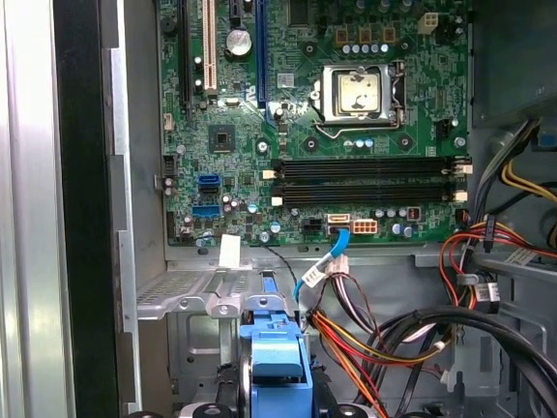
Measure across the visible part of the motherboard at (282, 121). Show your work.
Actual size ≈ 24.4 cm
Edge pixels: (162, 123), (466, 118)
Size in pixels = √((466 − 162)² + (123 − 118)²) = 304 px
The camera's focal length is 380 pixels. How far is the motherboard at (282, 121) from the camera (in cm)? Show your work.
Distance from the camera = focal length × actual size ÷ size in pixels = 380 × 24.4 ÷ 304 = 30.5 cm
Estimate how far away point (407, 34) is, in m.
0.299
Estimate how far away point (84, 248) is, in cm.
15.8
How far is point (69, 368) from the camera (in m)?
0.344
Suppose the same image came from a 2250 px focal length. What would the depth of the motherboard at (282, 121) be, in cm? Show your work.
Distance from the camera = focal length × actual size ÷ size in pixels = 2250 × 24.4 ÷ 304 = 180.6 cm
